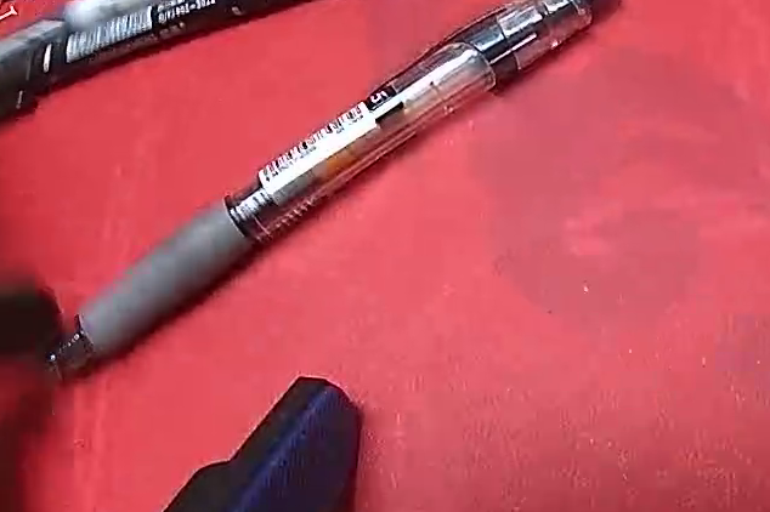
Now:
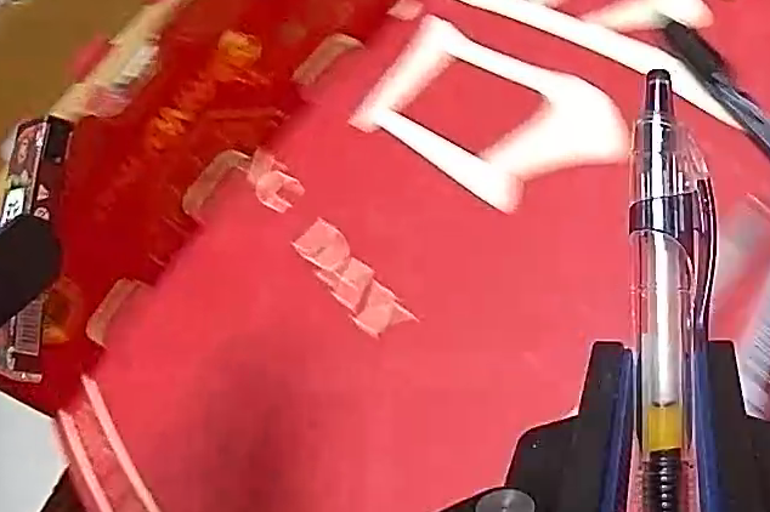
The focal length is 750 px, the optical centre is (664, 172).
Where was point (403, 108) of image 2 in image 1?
out of view
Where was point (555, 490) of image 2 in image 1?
on the gripper
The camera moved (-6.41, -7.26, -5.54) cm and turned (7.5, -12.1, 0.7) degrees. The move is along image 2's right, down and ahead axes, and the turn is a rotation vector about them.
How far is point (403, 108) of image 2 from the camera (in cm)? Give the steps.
Match in image 1: out of view, so can't triangulate
Depth by eye ≈ 31.8 cm
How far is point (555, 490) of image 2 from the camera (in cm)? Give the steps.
Match in image 1: it moves with the camera, so can't triangulate
Depth by eye ≈ 8.3 cm
